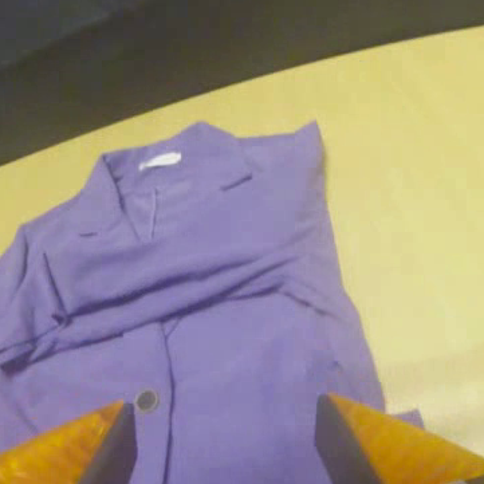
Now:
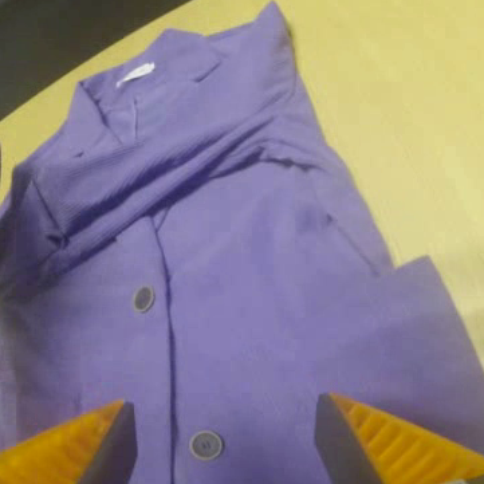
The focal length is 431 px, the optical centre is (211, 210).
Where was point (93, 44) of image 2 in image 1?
[120, 111]
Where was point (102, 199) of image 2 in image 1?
[115, 295]
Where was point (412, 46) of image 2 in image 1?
[437, 195]
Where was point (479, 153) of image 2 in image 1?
[475, 318]
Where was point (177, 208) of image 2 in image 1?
[189, 320]
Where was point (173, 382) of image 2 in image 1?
[167, 481]
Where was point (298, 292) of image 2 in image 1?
[295, 424]
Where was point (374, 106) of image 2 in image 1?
[392, 254]
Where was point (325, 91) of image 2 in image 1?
[348, 228]
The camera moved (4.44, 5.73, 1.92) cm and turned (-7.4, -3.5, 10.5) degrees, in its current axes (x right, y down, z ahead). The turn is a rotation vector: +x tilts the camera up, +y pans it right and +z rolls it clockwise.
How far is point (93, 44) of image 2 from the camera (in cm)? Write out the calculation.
Same point in image 1: (120, 111)
Lens distortion: too large to triangulate
Estimated depth ≈ 63.2 cm
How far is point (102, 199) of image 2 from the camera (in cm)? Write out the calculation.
Same point in image 1: (115, 295)
Lens distortion: too large to triangulate
Estimated depth ≈ 36.1 cm
